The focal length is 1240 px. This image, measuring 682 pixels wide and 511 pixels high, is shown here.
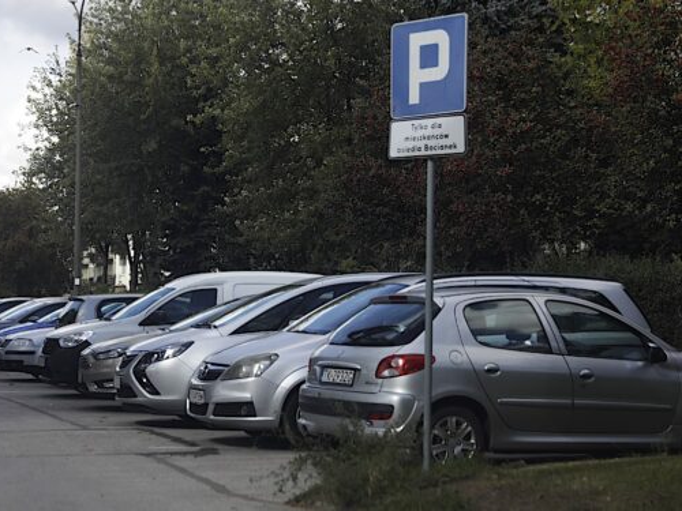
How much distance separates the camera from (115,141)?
41.9 m

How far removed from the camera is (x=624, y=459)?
986 cm

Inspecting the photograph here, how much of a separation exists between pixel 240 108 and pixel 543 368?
80.0 ft

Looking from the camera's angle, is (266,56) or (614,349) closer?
(614,349)

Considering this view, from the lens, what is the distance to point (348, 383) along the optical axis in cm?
1016

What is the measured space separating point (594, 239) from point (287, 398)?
14.9 meters

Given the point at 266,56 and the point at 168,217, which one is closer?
the point at 266,56

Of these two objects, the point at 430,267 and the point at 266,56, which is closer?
the point at 430,267

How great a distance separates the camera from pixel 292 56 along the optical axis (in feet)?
109

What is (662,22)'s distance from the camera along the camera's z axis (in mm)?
21095

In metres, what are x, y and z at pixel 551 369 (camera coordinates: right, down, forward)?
(1.75, 0.95, 10.41)

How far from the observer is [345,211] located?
25.4 metres

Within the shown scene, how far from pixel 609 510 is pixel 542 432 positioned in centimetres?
263

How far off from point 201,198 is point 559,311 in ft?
108

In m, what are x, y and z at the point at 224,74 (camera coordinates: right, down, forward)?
(-3.37, -5.24, 35.81)

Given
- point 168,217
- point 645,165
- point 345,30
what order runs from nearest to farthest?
1. point 645,165
2. point 345,30
3. point 168,217

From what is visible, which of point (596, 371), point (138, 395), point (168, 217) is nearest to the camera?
point (596, 371)

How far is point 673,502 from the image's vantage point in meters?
7.92

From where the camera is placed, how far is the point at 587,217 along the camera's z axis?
79.9ft

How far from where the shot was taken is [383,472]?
8264 millimetres

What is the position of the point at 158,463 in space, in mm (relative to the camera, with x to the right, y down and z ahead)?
(-1600, 1834, 10883)

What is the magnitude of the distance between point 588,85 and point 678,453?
48.6ft

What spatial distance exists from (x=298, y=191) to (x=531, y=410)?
23.9 metres
